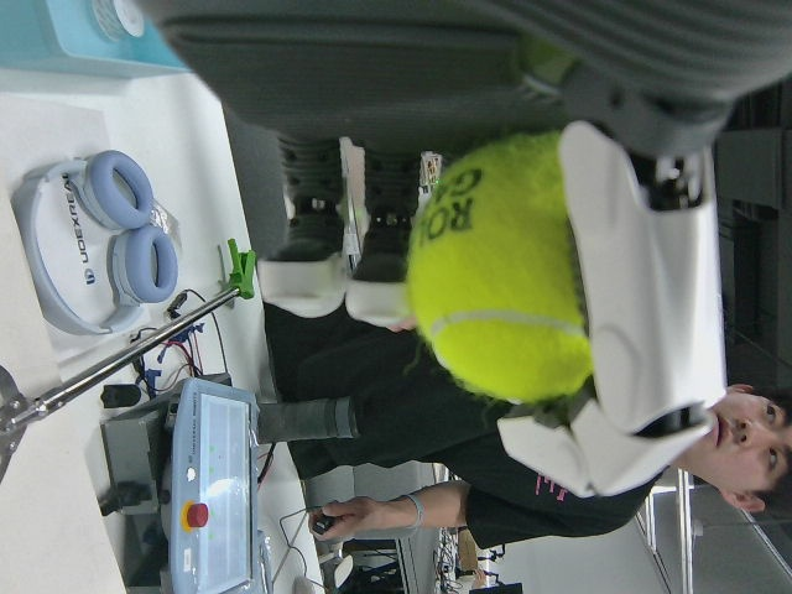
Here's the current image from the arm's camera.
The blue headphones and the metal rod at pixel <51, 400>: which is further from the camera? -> the blue headphones
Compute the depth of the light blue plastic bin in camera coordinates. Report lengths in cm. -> 54.5 cm
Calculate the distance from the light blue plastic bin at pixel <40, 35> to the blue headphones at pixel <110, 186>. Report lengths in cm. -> 16.3 cm
